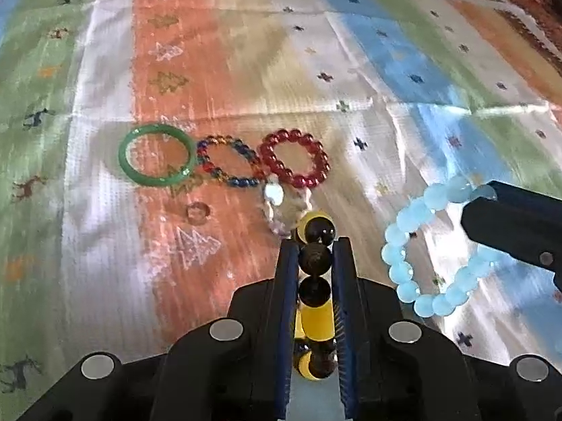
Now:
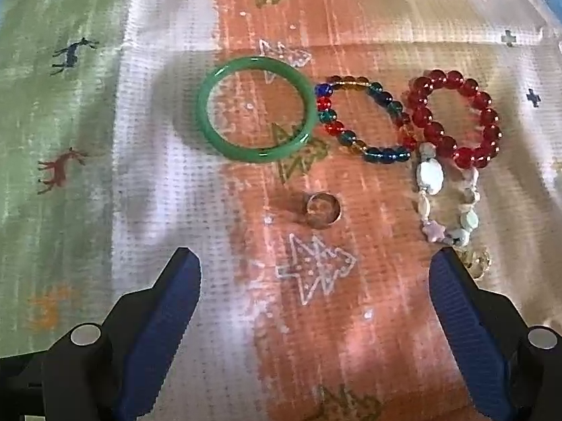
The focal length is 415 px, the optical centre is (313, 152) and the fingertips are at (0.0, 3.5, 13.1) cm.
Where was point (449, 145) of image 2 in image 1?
[287, 175]
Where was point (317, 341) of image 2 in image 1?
[194, 291]
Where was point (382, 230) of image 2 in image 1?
[240, 226]
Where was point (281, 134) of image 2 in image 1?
[172, 171]
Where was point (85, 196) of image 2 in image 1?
[45, 203]
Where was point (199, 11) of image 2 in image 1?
[122, 96]
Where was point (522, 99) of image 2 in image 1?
[350, 145]
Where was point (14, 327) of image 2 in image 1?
out of view
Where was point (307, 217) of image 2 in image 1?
[188, 218]
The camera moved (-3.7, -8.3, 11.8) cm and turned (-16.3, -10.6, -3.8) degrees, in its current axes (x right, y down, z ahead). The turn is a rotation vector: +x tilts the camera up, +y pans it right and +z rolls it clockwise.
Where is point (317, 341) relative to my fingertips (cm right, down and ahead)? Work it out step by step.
Same point in image 1: (194, 291)
Lens distortion: large, but it has little effect on this depth
Without the rotation = (194, 291) rotated by (16.3, 10.6, 3.8) degrees = (273, 160)
Parallax in y = 160 - 341 = -181 px
Pixels from centre = 160 - 152 = 8 px
Depth = (focal length * move down - pixels from centre * move ahead) / parallax = (415 * (-8.3) - 8 * 11.8) / (-181) = (-3444.5 - 94.4) / (-181) = -3538.9 / (-181) = 19.6 cm
Right of the camera ≈ 0.2 cm
Down from the camera ≈ 9.6 cm
Offset = (right, down, depth) - fingertips = (0.2, 9.6, 19.6) - (0.0, 3.5, 13.1) = (0.2, 6.1, 6.5) cm
Would closing now pinch that exact spot? no
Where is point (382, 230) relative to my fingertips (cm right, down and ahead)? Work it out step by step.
Same point in image 1: (240, 226)
Lens distortion: small
Without the rotation = (240, 226) rotated by (16.3, 10.6, 3.8) degrees = (318, 104)
Parallax in y = 104 - 230 = -126 px
Pixels from centre = 104 - 152 = -48 px
Depth = (focal length * move down - pixels from centre * move ahead) / parallax = (415 * (-8.3) - (-48) * 11.8) / (-126) = (-3444.5 - (-566.4)) / (-126) = -2878.1 / (-126) = 22.8 cm
Right of the camera = (x - centre x) * depth / focal length = (382 - 313) * 22.8 / 415 = 3.8 cm
Down from the camera = (y - centre y) * depth / focal length = (230 - 152) * 22.8 / 415 = 4.3 cm
Offset = (right, down, depth) - fingertips = (3.8, 4.3, 22.8) - (0.0, 3.5, 13.1) = (3.8, 0.8, 9.7) cm
Would closing now pinch that exact spot? no
